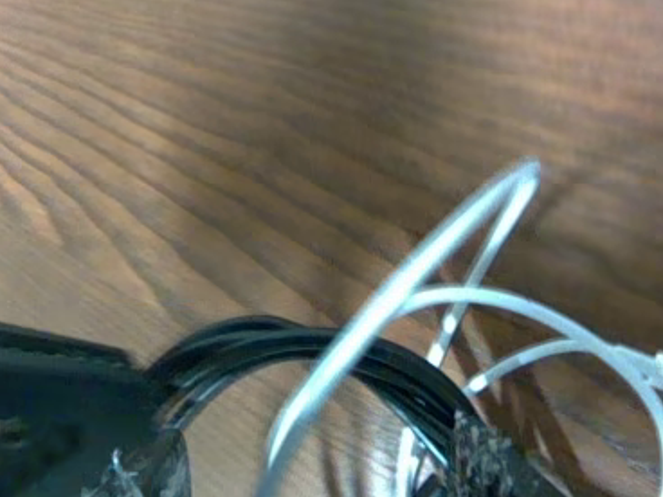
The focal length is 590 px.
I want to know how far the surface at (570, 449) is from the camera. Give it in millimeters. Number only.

140

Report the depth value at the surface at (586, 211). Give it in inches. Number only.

5.9

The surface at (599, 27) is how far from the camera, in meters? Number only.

0.160

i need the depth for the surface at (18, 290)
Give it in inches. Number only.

10.4

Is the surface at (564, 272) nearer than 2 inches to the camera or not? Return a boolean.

false

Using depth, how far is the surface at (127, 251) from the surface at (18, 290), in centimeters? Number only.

7.4

